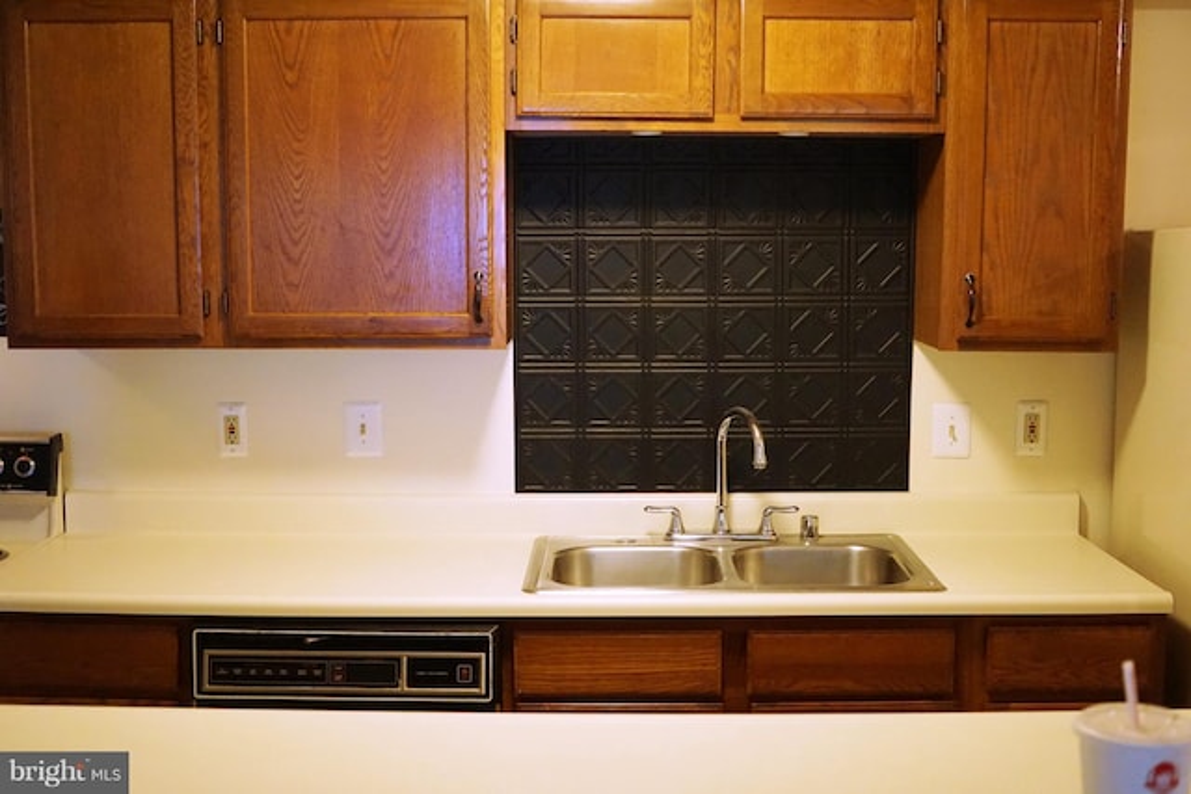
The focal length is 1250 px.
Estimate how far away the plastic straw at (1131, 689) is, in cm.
112.0
